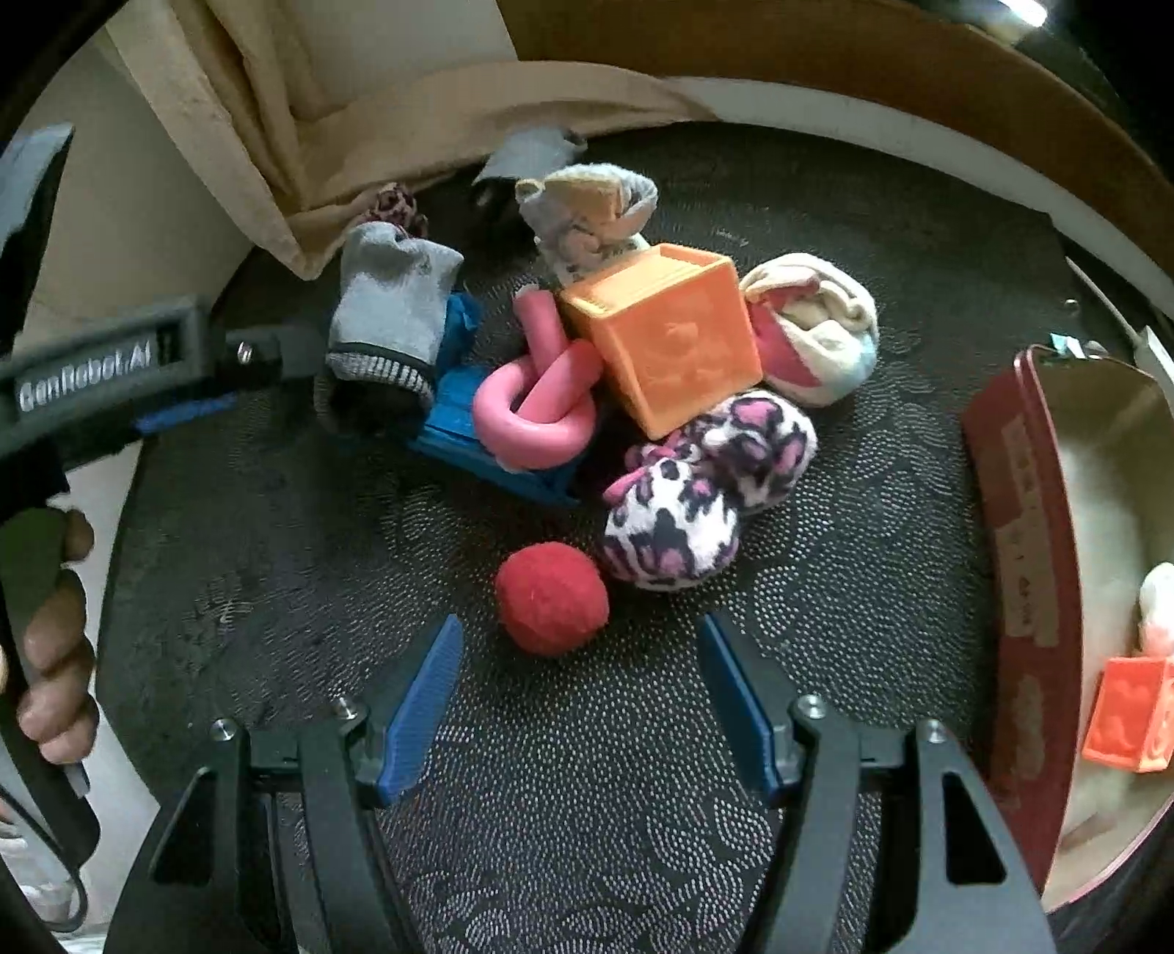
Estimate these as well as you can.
### As a shutter curtain closes across the frame starting from the right, which is hidden last, the grey sock at column 389, row 309 or the pale rolled sock at column 814, row 331?
The grey sock.

### Reading the scene left to right like a line of text, which comes first, the red ball or the pale rolled sock at column 814, row 331?
The red ball.

### If the camera had to dodge the grey sock at column 389, row 309, which way should it dodge, left or right?
Right.

